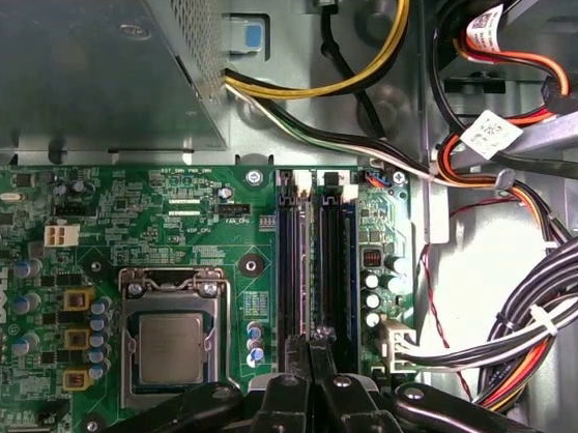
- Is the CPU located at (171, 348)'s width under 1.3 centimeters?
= No.
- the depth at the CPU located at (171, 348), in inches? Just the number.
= 7.6
